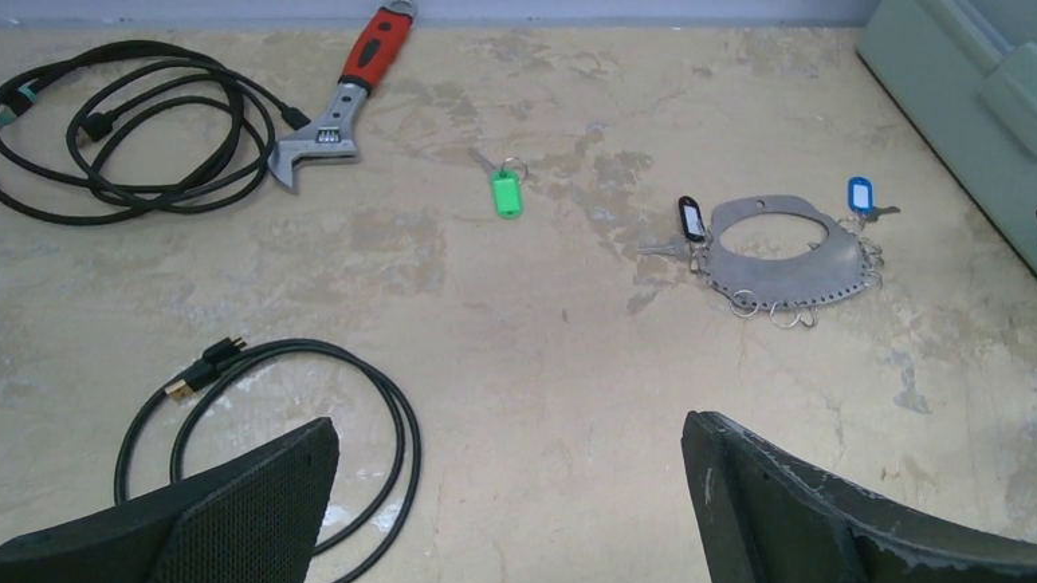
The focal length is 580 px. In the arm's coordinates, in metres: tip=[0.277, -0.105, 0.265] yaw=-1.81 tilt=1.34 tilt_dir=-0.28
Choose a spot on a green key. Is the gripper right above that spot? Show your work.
Green key: at (509, 197)
Where the gripper would land: (468, 550)
Offset right in the image: about 0.015 m
Offset up in the image: about 0.279 m
Image right, in the arm's axes = (cos(yaw), sin(yaw)) = (cos(-1.81), sin(-1.81)) = (-0.237, -0.972)
Image up, in the arm's axes = (-sin(yaw), cos(yaw)) = (0.972, -0.237)
Move = offset right * image right + offset up * image up = 0.015 * (-0.237, -0.972) + 0.279 * (0.972, -0.237) = (0.268, -0.081) m
New position = tip + move = (0.277, -0.105) + (0.268, -0.081) = (0.545, -0.186) m
Distance to move = sqrt(0.268^2 + (-0.081)^2) = 0.280 m
Lined up (within 0.02 m)? 0.280 >= 0.02, so no
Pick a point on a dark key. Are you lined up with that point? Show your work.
Dark key: at (691, 219)
Where the gripper would land: (468, 550)
Offset right in the image: about 0.179 m
Offset up in the image: about 0.280 m
Image right, in the arm's axes = (cos(yaw), sin(yaw)) = (cos(-1.81), sin(-1.81)) = (-0.237, -0.972)
Image up, in the arm's axes = (-sin(yaw), cos(yaw)) = (0.972, -0.237)
Move = offset right * image right + offset up * image up = 0.179 * (-0.237, -0.972) + 0.280 * (0.972, -0.237) = (0.230, -0.240) m
New position = tip + move = (0.277, -0.105) + (0.230, -0.240) = (0.507, -0.345) m
Distance to move = sqrt(0.230^2 + (-0.240)^2) = 0.332 m
Lined up (within 0.02 m)? 0.332 >= 0.02, so no
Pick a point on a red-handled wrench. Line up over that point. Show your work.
Red-handled wrench: at (348, 101)
Where the gripper would land: (468, 550)
Offset right in the image: about -0.129 m
Offset up in the image: about 0.359 m
Image right, in the arm's axes = (cos(yaw), sin(yaw)) = (cos(-1.81), sin(-1.81)) = (-0.237, -0.972)
Image up, in the arm's axes = (-sin(yaw), cos(yaw)) = (0.972, -0.237)
Move = offset right * image right + offset up * image up = -0.129 * (-0.237, -0.972) + 0.359 * (0.972, -0.237) = (0.380, 0.040) m
New position = tip + move = (0.277, -0.105) + (0.380, 0.040) = (0.657, -0.065) m
Distance to move = sqrt(0.380^2 + 0.040^2) = 0.382 m
Lined up to begin with (within 0.02 m)? 0.382 >= 0.02, so no
